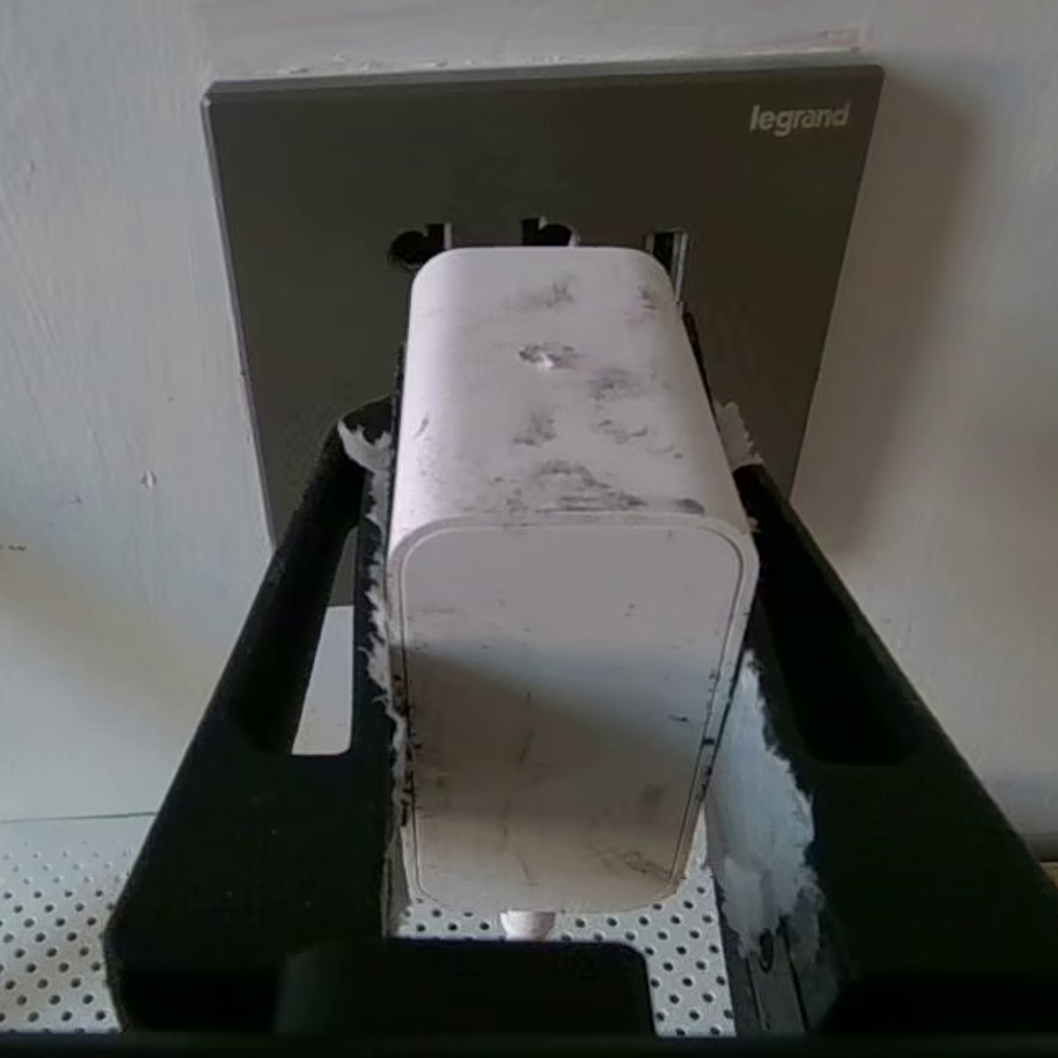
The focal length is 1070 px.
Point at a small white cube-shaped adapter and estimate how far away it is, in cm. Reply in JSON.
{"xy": [576, 563], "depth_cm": 8.6}
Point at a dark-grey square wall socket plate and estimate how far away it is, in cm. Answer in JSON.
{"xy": [692, 163], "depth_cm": 13.9}
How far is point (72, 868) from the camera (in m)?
0.22
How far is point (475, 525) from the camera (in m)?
0.08
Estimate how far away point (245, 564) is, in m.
0.19
